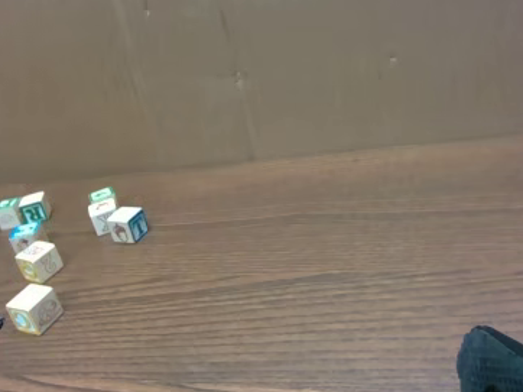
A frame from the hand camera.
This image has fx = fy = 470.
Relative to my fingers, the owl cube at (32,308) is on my left.
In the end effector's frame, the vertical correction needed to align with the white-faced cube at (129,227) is 7 inches down.
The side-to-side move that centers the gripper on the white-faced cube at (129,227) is 5 inches to the left.
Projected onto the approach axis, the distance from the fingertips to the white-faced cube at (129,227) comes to 14 inches.
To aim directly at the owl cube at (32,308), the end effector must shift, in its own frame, down.
